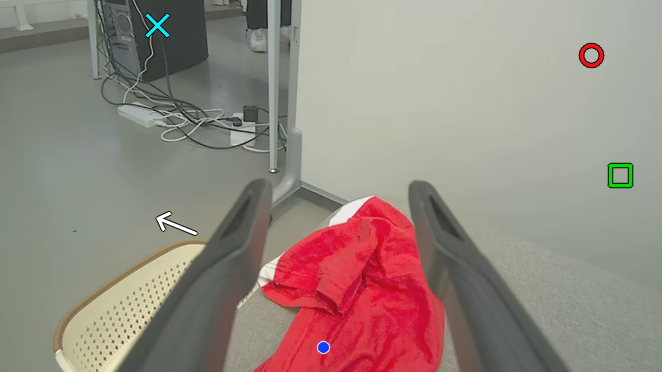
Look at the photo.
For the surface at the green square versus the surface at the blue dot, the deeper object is the surface at the green square.
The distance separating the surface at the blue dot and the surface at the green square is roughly 626 mm.
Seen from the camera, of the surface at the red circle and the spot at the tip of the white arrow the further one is the spot at the tip of the white arrow.
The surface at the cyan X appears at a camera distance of 1840 mm.
